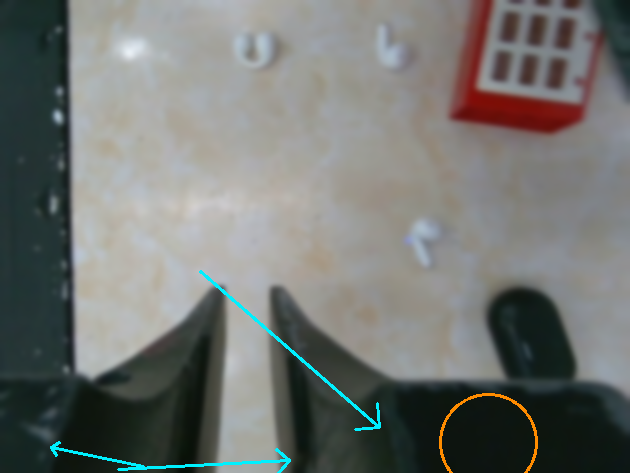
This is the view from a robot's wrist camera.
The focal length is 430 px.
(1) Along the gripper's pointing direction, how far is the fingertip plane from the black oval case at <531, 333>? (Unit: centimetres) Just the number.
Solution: 3.6
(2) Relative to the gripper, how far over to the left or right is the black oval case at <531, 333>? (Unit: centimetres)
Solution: 16.2 to the right
